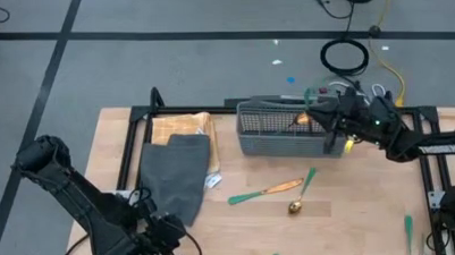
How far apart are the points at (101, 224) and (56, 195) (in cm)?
9.4
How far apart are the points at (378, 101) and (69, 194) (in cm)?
65.9
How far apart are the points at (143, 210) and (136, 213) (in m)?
0.022
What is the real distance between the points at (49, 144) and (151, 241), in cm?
27.6
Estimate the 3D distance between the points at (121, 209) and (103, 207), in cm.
4.3
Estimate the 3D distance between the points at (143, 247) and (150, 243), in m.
0.082
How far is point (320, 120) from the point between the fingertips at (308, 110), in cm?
4.3
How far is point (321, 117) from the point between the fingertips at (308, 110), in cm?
4.8
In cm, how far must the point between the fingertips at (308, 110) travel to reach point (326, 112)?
4.9
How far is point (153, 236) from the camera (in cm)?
77.7
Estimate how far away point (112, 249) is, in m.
0.649
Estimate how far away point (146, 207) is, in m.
0.814
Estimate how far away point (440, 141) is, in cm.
76.6
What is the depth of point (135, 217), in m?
0.827
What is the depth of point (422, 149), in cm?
80.9
